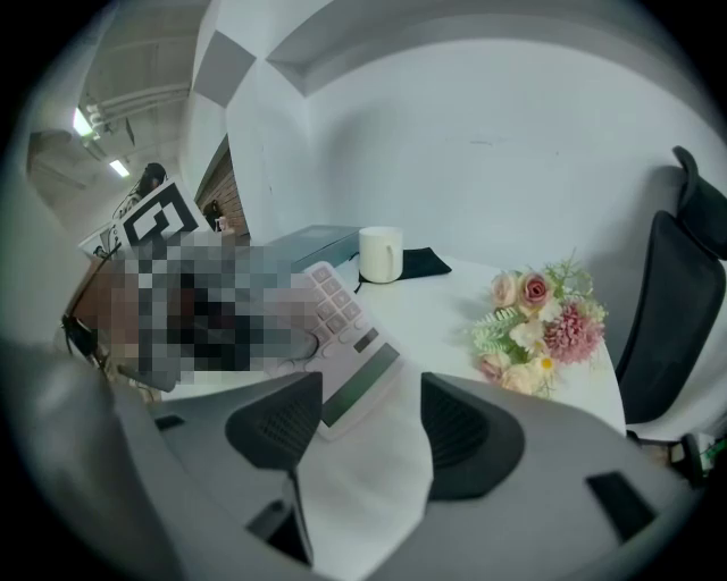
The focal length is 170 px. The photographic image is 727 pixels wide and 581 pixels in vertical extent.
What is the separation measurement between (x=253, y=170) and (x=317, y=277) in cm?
68.3

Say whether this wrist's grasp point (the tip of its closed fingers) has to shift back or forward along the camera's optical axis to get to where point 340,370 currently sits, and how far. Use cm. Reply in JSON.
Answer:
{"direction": "forward", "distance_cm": 3.7}

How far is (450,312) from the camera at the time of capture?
246mm

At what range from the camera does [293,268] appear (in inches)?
12.08

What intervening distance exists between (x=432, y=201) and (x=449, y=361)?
39.5cm

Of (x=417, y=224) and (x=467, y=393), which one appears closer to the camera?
(x=467, y=393)

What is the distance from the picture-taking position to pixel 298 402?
69mm

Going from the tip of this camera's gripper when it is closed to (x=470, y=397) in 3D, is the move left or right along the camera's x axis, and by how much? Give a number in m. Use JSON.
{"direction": "right", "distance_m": 0.050}

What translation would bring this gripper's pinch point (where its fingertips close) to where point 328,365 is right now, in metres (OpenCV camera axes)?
(-0.028, 0.016, 0.036)

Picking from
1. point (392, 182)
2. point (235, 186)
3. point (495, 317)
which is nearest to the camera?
point (495, 317)

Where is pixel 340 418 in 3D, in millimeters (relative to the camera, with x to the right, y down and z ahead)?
(-25, 116, 131)

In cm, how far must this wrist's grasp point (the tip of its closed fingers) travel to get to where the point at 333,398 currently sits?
5.9

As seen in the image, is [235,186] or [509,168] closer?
[509,168]

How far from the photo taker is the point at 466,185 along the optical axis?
0.339 m

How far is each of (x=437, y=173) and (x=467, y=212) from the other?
0.408 ft

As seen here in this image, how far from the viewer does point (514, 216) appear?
306mm

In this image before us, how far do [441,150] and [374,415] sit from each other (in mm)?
525

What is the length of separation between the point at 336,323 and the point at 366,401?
3.05 inches

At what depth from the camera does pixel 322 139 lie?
487 mm

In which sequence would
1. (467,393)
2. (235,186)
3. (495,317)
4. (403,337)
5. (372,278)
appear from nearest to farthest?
(467,393)
(495,317)
(403,337)
(372,278)
(235,186)

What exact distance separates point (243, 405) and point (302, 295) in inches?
4.50

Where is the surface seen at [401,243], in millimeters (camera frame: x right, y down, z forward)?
(60, -82, 297)

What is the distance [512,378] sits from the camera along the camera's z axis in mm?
118

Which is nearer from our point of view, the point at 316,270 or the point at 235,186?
the point at 316,270

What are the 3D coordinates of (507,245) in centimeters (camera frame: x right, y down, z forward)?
(33.7, -10.5, 34.1)

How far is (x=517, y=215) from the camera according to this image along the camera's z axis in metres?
0.300

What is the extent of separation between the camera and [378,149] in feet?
1.350
